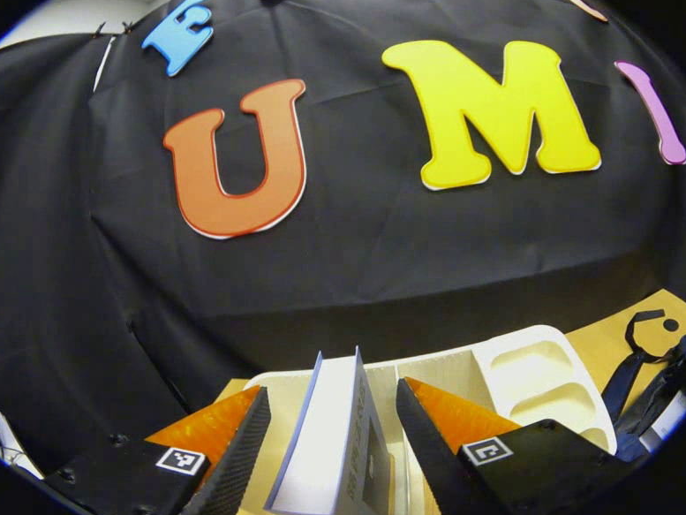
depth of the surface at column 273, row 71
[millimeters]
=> 381 mm.
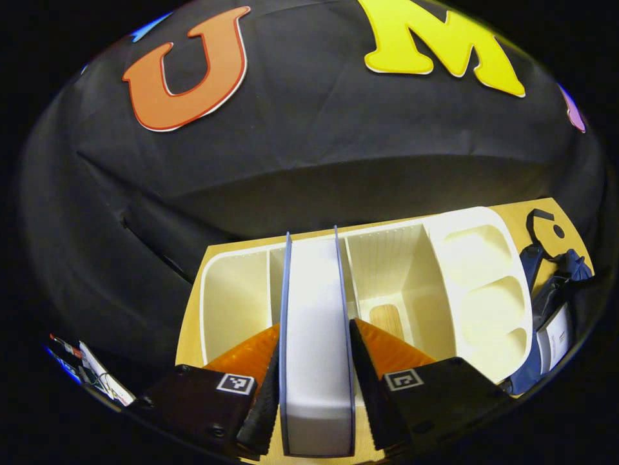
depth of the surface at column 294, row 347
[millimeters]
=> 107 mm.
